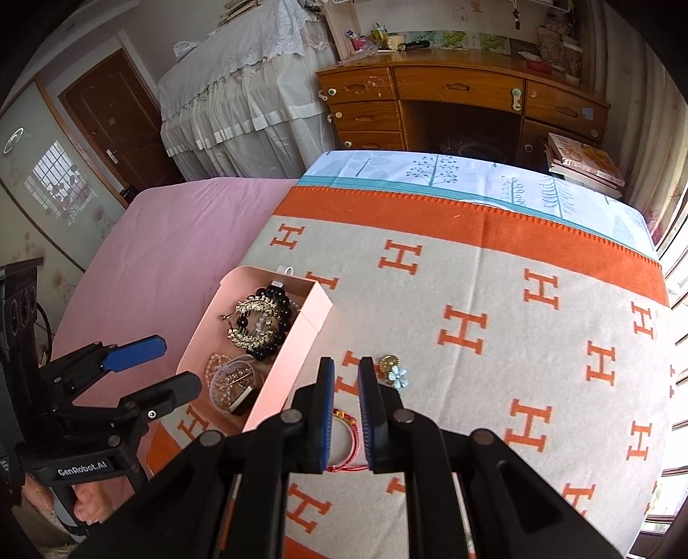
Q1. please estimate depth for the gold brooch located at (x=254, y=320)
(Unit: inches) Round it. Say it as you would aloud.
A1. Twelve inches

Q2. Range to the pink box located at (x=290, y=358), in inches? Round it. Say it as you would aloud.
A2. Ten inches

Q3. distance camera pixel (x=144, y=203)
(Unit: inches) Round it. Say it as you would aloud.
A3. Forty-four inches

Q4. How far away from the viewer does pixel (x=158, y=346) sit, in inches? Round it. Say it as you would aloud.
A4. Seven inches

